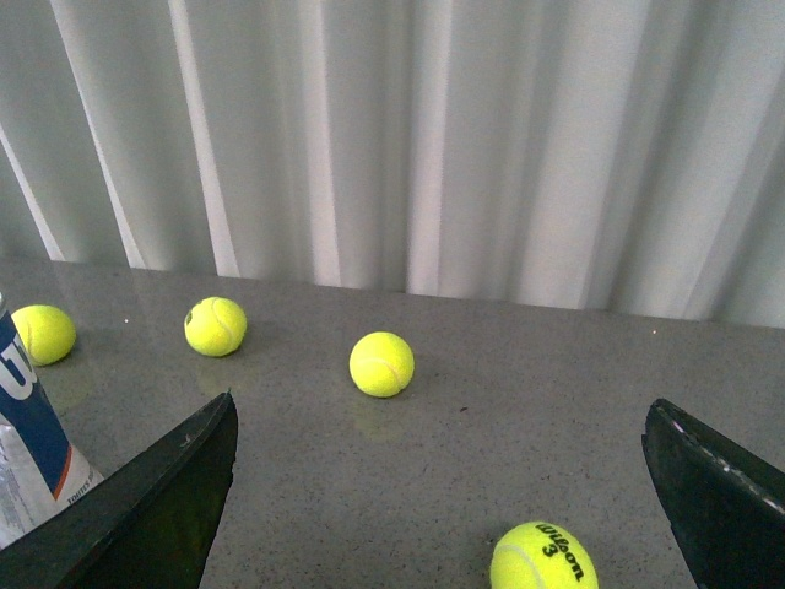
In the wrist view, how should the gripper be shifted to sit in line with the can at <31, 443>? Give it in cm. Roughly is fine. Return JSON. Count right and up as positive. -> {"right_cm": -21, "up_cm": -13}
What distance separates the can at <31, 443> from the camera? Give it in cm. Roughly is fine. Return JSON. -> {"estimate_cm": 27}
